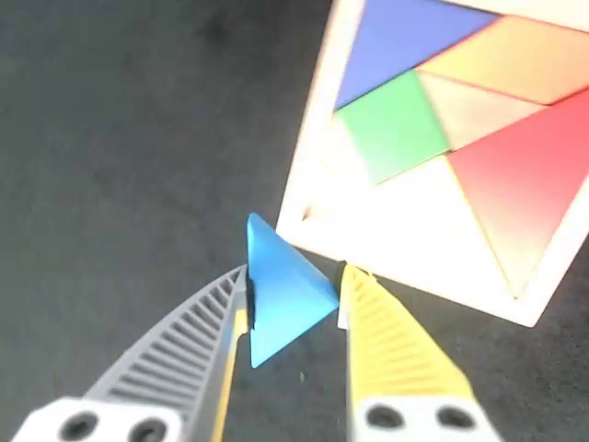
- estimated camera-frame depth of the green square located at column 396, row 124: 0.173 metres
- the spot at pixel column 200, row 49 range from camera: 0.194 metres
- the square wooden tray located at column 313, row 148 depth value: 0.188 metres
